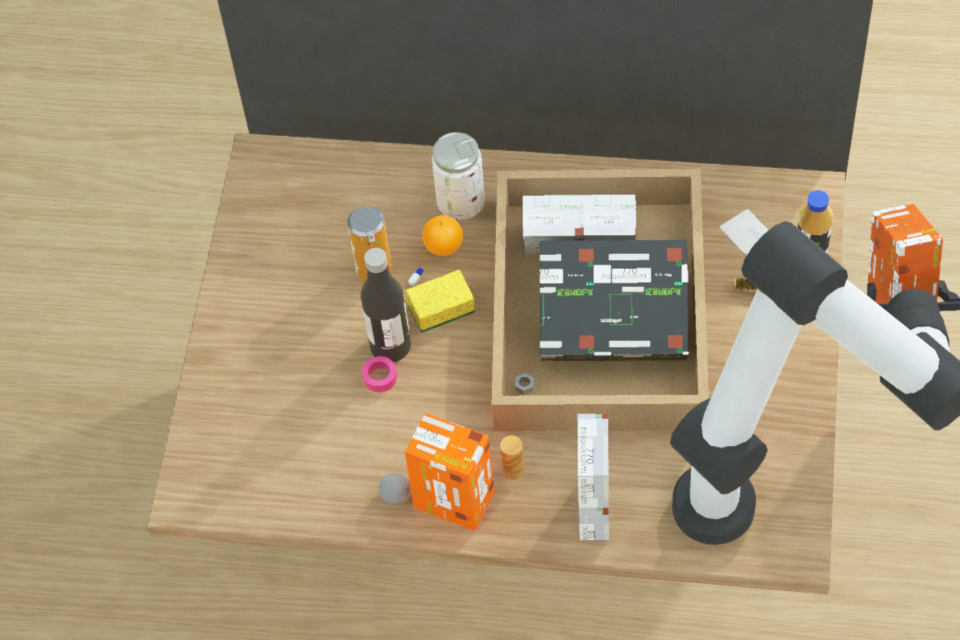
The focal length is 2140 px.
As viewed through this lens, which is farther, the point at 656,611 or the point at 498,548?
the point at 656,611

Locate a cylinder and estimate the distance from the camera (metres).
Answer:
[512, 457], 2.939 metres

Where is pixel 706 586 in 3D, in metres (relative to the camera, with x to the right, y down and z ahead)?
(0.394, 0.463, 3.724)

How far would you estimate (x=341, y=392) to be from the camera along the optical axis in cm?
308.4

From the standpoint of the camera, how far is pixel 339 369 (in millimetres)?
3105

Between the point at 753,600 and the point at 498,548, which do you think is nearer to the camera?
the point at 498,548

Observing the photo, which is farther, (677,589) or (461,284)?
(677,589)

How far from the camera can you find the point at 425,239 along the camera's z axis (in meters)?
3.171

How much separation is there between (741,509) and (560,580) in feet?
2.900

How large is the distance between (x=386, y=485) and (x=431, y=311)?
0.288 metres

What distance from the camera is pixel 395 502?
2962 millimetres

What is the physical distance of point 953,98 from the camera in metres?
4.257

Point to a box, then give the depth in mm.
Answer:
[593,476], 2780 mm

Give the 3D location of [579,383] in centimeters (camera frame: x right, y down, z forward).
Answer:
(14.2, 9.1, 306.7)

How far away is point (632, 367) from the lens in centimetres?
307.6

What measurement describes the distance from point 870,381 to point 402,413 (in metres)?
1.195

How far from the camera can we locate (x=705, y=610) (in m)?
3.700

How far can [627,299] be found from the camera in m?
3.031

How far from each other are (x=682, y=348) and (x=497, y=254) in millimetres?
306
